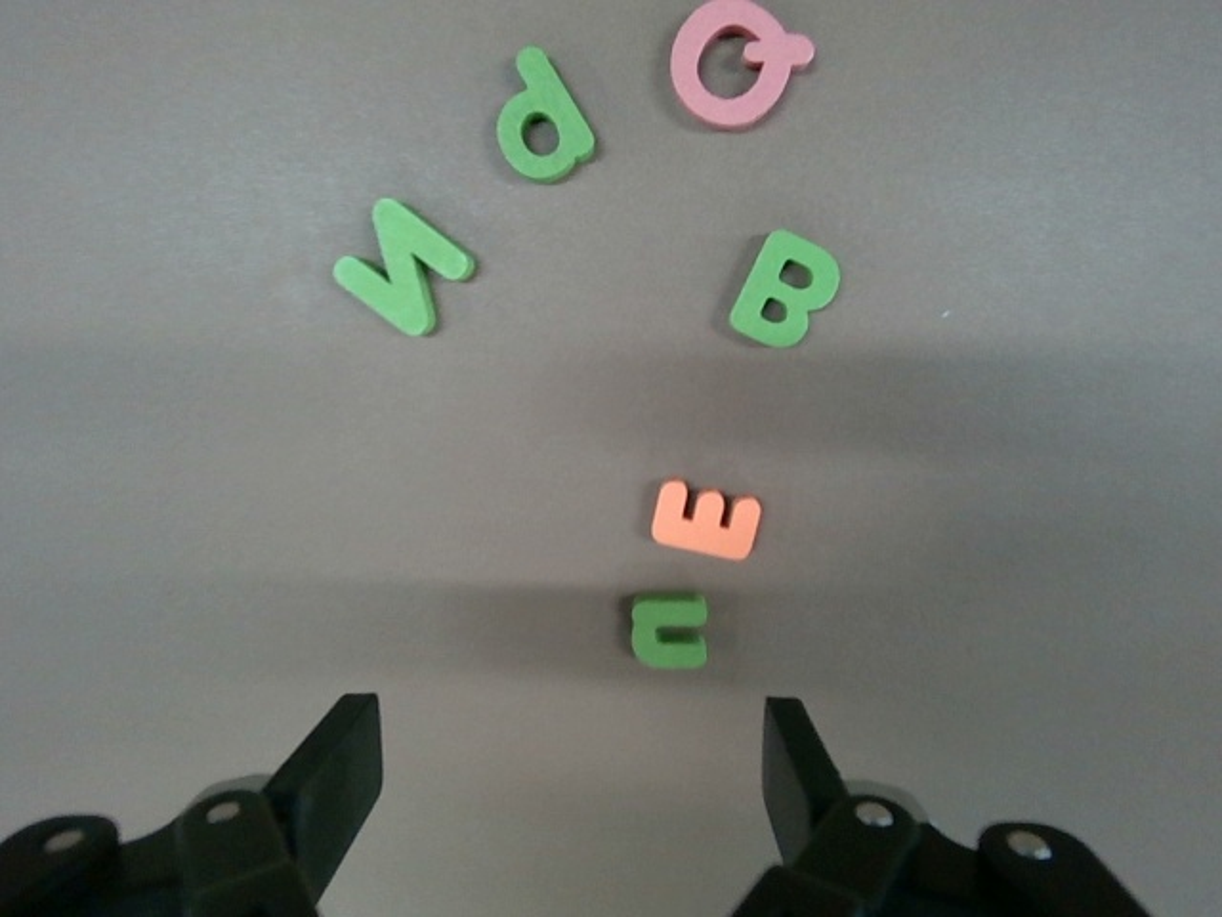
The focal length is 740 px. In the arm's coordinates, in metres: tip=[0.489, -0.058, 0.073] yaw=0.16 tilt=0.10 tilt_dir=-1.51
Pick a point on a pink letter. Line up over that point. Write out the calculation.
Pink letter: pixel (774, 52)
Spot straight below the gripper: (588, 609)
Error right in the image ≈ 0.056 m
Error up in the image ≈ 0.164 m
Image right, in the arm's axes = (cos(yaw), sin(yaw)) = (cos(0.16), sin(0.16)) = (0.987, 0.159)
Image up, in the arm's axes = (-sin(yaw), cos(yaw)) = (-0.159, 0.987)
Move = error right × image right + error up × image up = 0.056 × (0.987, 0.159) + 0.164 × (-0.159, 0.987) = (0.029, 0.171) m
Goal = tip + move = (0.489, -0.058) + (0.029, 0.171) = (0.518, 0.113) m
Length of the move = √(0.029² + 0.171²) = 0.173 m
Lined up to begin with (within 0.02 m)? 0.173 ≥ 0.02, so no
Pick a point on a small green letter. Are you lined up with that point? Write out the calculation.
Small green letter: pixel (545, 100)
Spot straight below the gripper: (588, 609)
Error right in the image ≈ -0.007 m
Error up in the image ≈ 0.154 m
Image right, in the arm's axes = (cos(yaw), sin(yaw)) = (cos(0.16), sin(0.16)) = (0.987, 0.159)
Image up, in the arm's axes = (-sin(yaw), cos(yaw)) = (-0.159, 0.987)
Move = error right × image right + error up × image up = -0.007 × (0.987, 0.159) + 0.154 × (-0.159, 0.987) = (-0.031, 0.151) m
Goal = tip + move = (0.489, -0.058) + (-0.031, 0.151) = (0.458, 0.093) m
Length of the move = √((-0.031)² + 0.151²) = 0.154 m
Lined up (within 0.02 m)? 0.154 ≥ 0.02, so no
